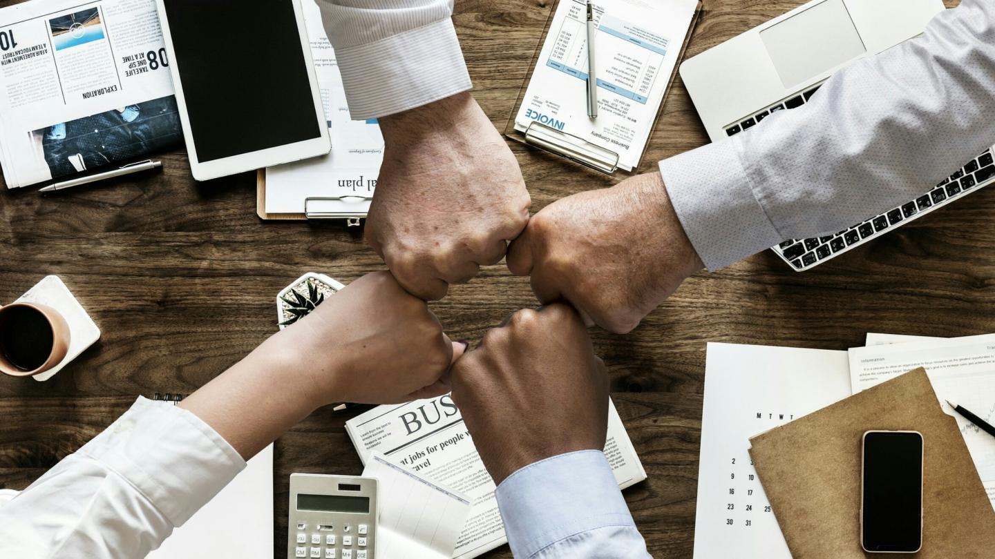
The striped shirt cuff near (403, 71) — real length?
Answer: around 11.9 centimeters
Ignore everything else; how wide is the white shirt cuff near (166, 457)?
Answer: around 12.5 centimeters
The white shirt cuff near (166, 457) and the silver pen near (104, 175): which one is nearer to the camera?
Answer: the white shirt cuff
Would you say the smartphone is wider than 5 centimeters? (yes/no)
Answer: yes
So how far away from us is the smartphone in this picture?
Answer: around 117.8 centimeters
